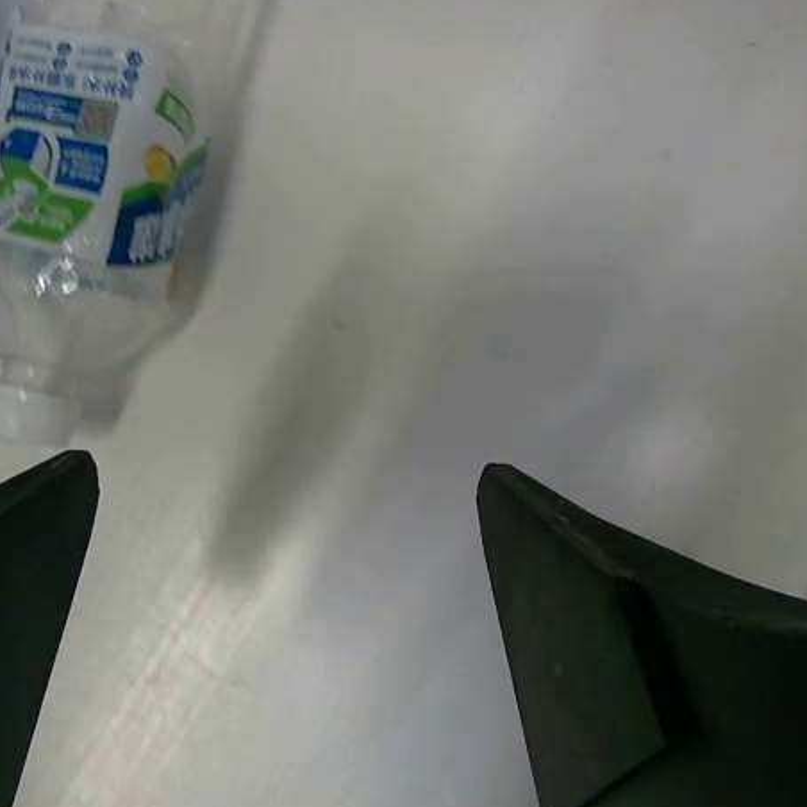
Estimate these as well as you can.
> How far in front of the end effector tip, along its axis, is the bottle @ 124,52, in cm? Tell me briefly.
13.4 centimetres forward.
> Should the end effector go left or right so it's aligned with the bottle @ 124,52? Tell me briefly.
Left!
